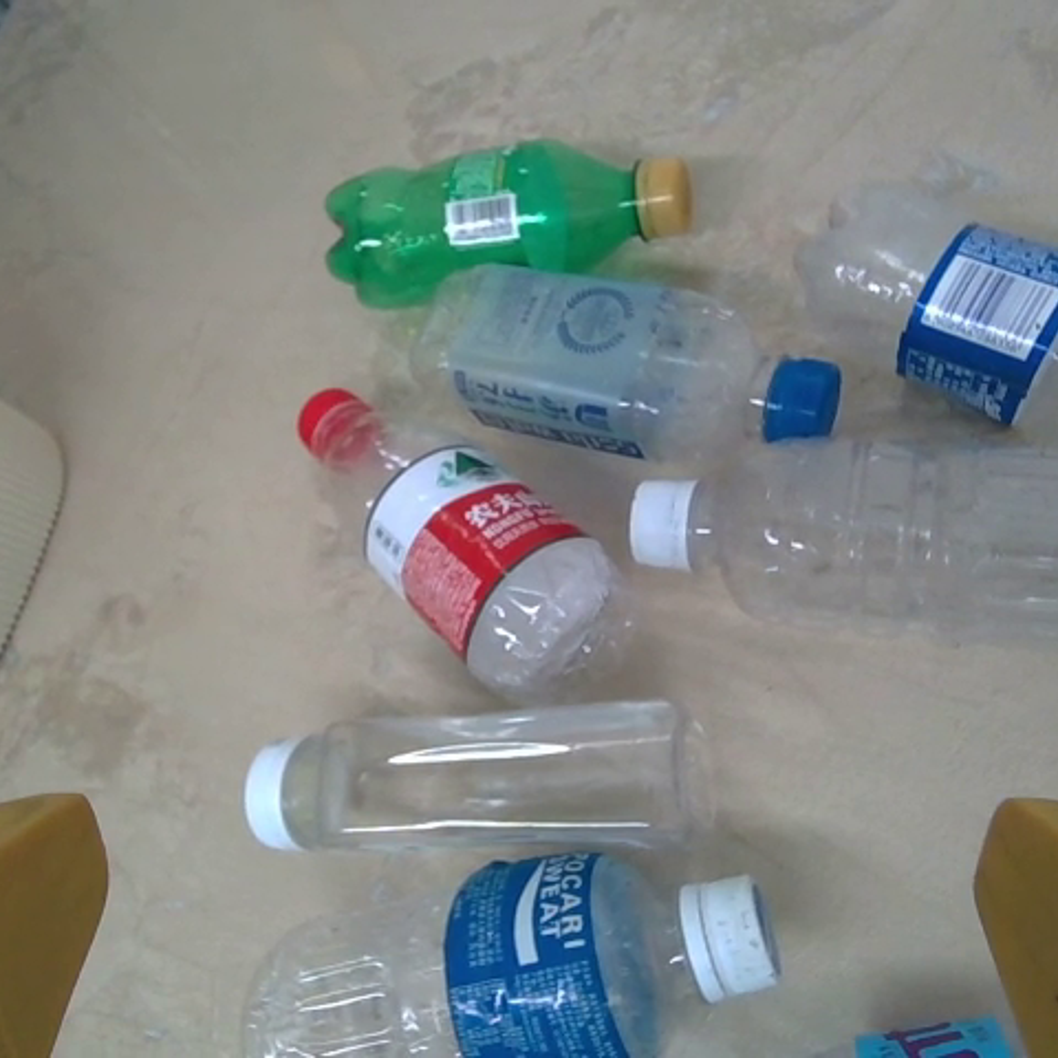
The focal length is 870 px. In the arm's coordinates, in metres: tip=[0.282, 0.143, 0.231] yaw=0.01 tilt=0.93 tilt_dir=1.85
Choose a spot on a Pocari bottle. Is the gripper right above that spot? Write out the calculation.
Pocari bottle: at (516, 968)
Where the gripper would land: (756, 879)
Error right in the picture: about -0.064 m
Error up in the picture: about -0.023 m
Picture right, in the arm's axes = (cos(yaw), sin(yaw)) = (cos(0.01), sin(0.01)) = (1.000, 0.010)
Picture up, in the arm's axes = (-sin(yaw), cos(yaw)) = (-0.010, 1.000)
Move = error right * picture right + error up * picture up = -0.064 * (1.000, 0.010) + (-0.023) * (-0.010, 1.000) = (-0.064, -0.024) m
Target = tip + move = (0.282, 0.143) + (-0.064, -0.024) = (0.218, 0.119) m
Length of the move = sqrt((-0.064)^2 + (-0.024)^2) = 0.068 m
Lined up (within 0.02 m)? 0.068 >= 0.02, so no
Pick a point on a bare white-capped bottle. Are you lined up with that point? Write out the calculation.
Bare white-capped bottle: at (481, 781)
Where the gripper would land: (756, 879)
Error right in the picture: about -0.077 m
Error up in the picture: about 0.027 m
Picture right, in the arm's axes = (cos(yaw), sin(yaw)) = (cos(0.01), sin(0.01)) = (1.000, 0.010)
Picture up, in the arm's axes = (-sin(yaw), cos(yaw)) = (-0.010, 1.000)
Move = error right * picture right + error up * picture up = -0.077 * (1.000, 0.010) + 0.027 * (-0.010, 1.000) = (-0.077, 0.026) m
Target = tip + move = (0.282, 0.143) + (-0.077, 0.026) = (0.205, 0.169) m
Length of the move = sqrt((-0.077)^2 + 0.026^2) = 0.081 m
Lined up (within 0.02 m)? 0.081 >= 0.02, so no
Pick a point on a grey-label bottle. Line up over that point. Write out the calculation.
Grey-label bottle: at (607, 364)
Where the gripper would land: (756, 879)
Error right in the picture: about -0.033 m
Error up in the picture: about 0.169 m
Picture right, in the arm's axes = (cos(yaw), sin(yaw)) = (cos(0.01), sin(0.01)) = (1.000, 0.010)
Picture up, in the arm's axes = (-sin(yaw), cos(yaw)) = (-0.010, 1.000)
Move = error right * picture right + error up * picture up = -0.033 * (1.000, 0.010) + 0.169 * (-0.010, 1.000) = (-0.035, 0.169) m
Target = tip + move = (0.282, 0.143) + (-0.035, 0.169) = (0.247, 0.312) m
Length of the move = sqrt((-0.035)^2 + 0.169^2) = 0.173 m
Lined up already (within 0.02 m)? 0.173 >= 0.02, so no
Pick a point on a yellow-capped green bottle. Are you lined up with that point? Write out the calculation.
Yellow-capped green bottle: at (497, 210)
Where the gripper would land: (756, 879)
Error right in the picture: about -0.076 m
Error up in the picture: about 0.250 m
Picture right, in the arm's axes = (cos(yaw), sin(yaw)) = (cos(0.01), sin(0.01)) = (1.000, 0.010)
Picture up, in the arm's axes = (-sin(yaw), cos(yaw)) = (-0.010, 1.000)
Move = error right * picture right + error up * picture up = -0.076 * (1.000, 0.010) + 0.250 * (-0.010, 1.000) = (-0.079, 0.249) m
Target = tip + move = (0.282, 0.143) + (-0.079, 0.249) = (0.203, 0.392) m
Length of the move = sqrt((-0.079)^2 + 0.249^2) = 0.261 m
Lined up (within 0.02 m)? 0.261 >= 0.02, so no
